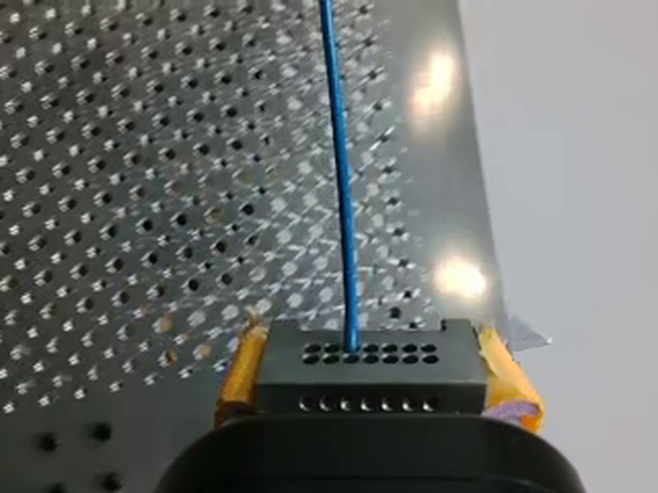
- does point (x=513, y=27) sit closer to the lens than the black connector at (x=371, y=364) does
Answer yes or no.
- No.
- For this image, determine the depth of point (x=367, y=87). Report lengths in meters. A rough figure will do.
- Roughly 0.39 meters.
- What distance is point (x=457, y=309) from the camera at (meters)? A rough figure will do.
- Roughly 0.39 meters.
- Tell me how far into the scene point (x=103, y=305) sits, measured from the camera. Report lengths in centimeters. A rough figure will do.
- Roughly 37 centimeters.
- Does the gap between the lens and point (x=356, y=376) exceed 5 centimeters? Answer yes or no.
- Yes.
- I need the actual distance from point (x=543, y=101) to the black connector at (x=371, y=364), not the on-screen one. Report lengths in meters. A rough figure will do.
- Roughly 0.35 meters.
